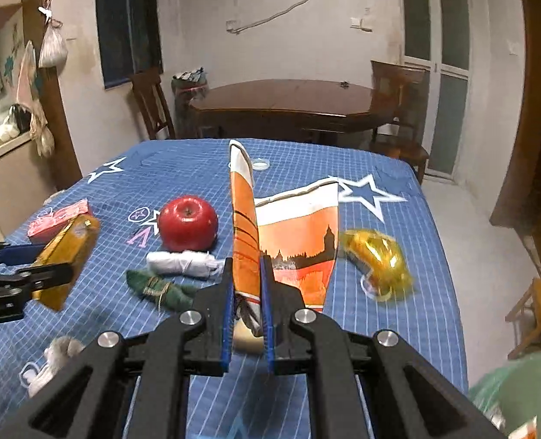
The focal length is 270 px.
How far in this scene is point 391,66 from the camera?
1475mm

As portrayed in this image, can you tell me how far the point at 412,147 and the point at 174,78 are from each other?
192.2cm

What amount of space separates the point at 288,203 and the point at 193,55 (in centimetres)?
242.4

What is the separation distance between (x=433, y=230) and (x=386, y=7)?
196.1cm

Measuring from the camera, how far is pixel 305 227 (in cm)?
14.7

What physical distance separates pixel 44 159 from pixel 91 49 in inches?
29.72

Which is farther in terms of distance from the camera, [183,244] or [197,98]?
[197,98]

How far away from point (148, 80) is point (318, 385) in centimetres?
197.9

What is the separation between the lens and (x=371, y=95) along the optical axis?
137.2 cm

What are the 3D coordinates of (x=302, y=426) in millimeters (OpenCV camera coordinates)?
(31, 176, 174)

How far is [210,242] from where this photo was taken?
339 millimetres

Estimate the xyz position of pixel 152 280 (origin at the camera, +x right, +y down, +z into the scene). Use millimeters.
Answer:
(-129, 70, 268)

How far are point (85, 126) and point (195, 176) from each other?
124.0 cm

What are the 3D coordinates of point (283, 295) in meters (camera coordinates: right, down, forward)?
(0.005, 0.028, 0.095)

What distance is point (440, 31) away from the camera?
1366 millimetres

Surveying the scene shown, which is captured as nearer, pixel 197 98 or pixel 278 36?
pixel 197 98

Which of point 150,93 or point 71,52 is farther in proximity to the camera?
point 150,93

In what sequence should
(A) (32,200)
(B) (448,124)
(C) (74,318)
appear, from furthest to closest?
(B) (448,124), (A) (32,200), (C) (74,318)

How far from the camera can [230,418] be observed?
18.1 centimetres

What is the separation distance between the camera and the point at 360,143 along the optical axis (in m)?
1.655

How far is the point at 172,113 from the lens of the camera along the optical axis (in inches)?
78.23

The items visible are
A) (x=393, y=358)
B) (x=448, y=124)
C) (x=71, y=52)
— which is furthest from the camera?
(x=448, y=124)

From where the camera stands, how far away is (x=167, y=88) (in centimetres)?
202.8
